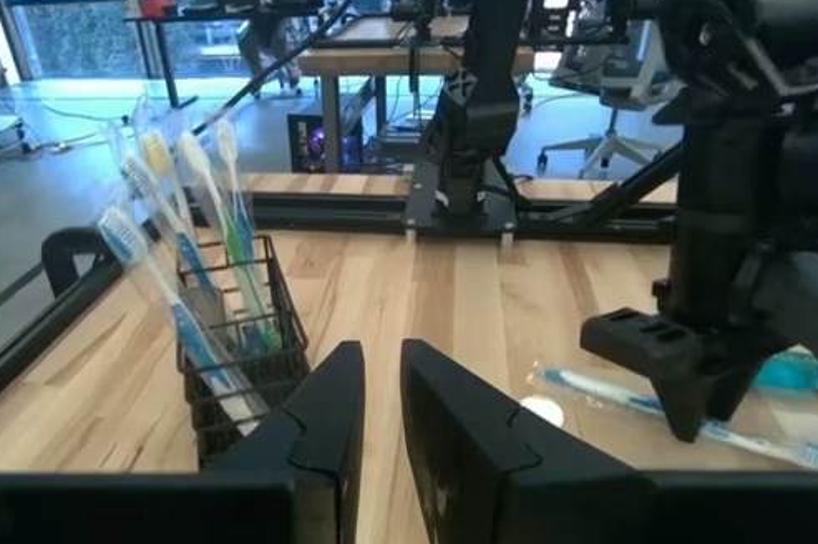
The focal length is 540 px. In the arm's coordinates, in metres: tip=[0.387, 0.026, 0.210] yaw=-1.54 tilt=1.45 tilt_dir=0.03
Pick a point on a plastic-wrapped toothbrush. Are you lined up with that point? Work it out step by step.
Plastic-wrapped toothbrush: pixel (206, 193)
Where the gripper would land if lowered straight down: below the picture
Offset right in the picture ≈ -0.107 m
Offset up in the picture ≈ 0.283 m
Picture right, in the arm's axes = (cos(yaw), sin(yaw)) = (cos(-1.54), sin(-1.54)) = (0.031, -1.000)
Picture up, in the arm's axes = (-sin(yaw), cos(yaw)) = (1.000, 0.031)
Move = offset right * picture right + offset up * picture up = -0.107 * (0.031, -1.000) + 0.283 * (1.000, 0.031) = (0.280, 0.116) m
Target = tip + move = (0.387, 0.026) + (0.280, 0.116) = (0.667, 0.142) m
Length of the move = sqrt(0.280^2 + 0.116^2) = 0.303 m
Lined up (within 0.02 m)? 0.303 >= 0.02, so no
